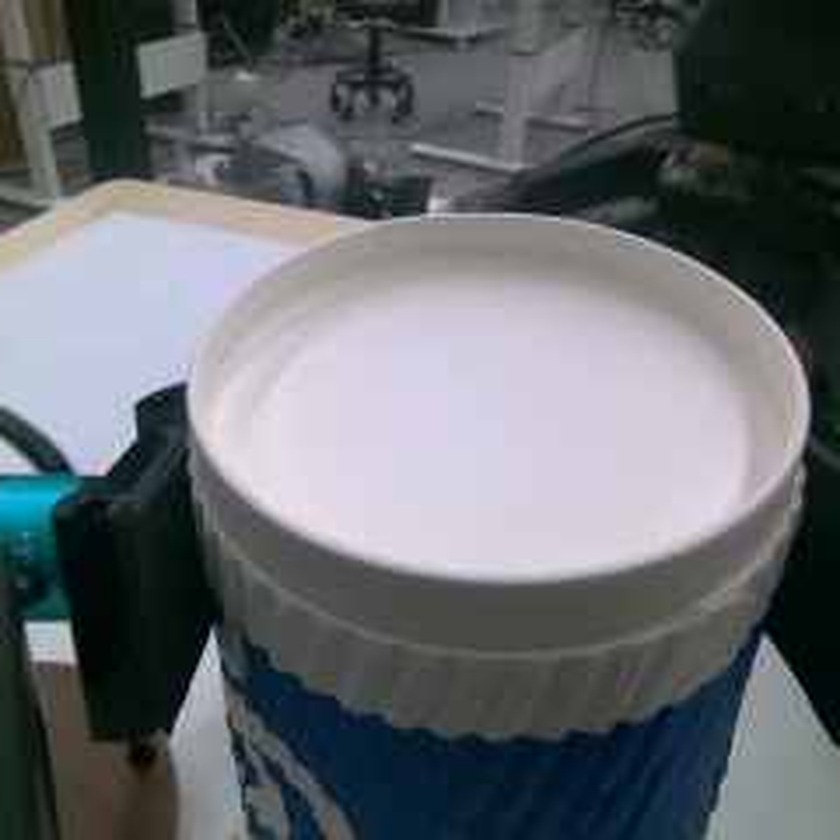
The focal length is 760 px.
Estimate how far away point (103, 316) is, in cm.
46.8
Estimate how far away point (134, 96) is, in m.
1.305
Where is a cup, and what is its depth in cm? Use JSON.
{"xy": [502, 397], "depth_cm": 8.0}
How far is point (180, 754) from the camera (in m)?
0.246
